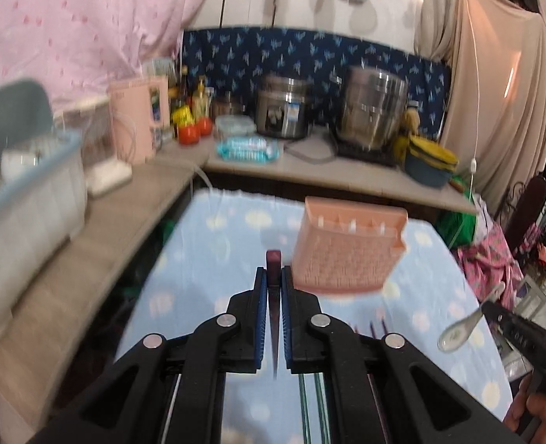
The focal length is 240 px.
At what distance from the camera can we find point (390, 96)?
0.728 metres

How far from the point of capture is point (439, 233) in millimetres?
944

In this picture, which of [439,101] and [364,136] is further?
[439,101]

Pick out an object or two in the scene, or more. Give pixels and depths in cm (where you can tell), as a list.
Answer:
- dark red chopstick [273, 265]
- blue spotted tablecloth [209, 261]: 42.0 cm
- dish rack [19, 199]
- white ceramic spoon [464, 329]: 33.1 cm
- pink perforated utensil basket [346, 254]: 34.4 cm

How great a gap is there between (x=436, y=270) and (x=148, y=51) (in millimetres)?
1331

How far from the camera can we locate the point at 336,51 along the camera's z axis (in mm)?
927

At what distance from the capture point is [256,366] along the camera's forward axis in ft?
0.212

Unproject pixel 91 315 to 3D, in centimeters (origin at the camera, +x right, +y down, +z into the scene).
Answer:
(-25.7, 13.6, 25.1)

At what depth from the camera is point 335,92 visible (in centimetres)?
107.0

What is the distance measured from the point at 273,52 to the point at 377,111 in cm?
60.4

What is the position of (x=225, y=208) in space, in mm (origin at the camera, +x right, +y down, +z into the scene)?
(-111, -31, 556)

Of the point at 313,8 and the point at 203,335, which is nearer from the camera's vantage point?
the point at 203,335

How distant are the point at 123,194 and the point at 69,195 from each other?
18.9cm

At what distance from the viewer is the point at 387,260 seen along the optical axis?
14.32 inches

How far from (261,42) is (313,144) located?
0.594 metres

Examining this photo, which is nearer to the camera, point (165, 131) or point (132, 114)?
point (132, 114)

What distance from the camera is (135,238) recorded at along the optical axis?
1.255 ft

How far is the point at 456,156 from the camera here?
1002 millimetres
